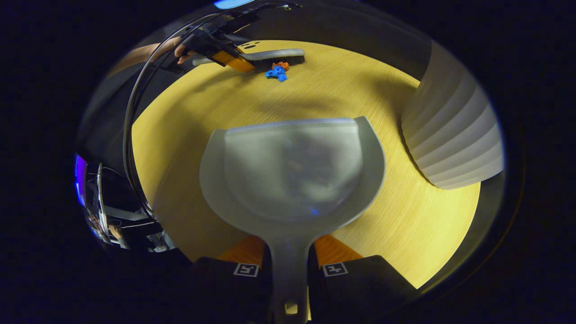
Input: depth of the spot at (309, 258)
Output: 8.4 cm.
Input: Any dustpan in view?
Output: Yep.
